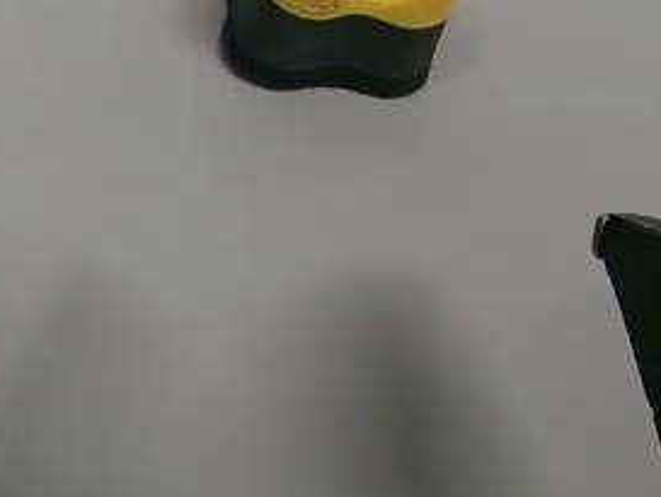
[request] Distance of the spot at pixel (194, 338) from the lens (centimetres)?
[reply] I'd estimate 13.0 centimetres.
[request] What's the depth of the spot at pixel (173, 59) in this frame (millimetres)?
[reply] Somewhere near 166 millimetres.
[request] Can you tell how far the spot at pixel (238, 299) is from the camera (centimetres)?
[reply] About 13.7 centimetres.
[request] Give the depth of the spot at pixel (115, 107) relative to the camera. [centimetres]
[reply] The depth is 15.5 centimetres.
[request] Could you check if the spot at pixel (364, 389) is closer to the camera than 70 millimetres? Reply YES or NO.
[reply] NO
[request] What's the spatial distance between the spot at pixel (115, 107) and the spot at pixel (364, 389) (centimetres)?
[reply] approx 6.2 centimetres
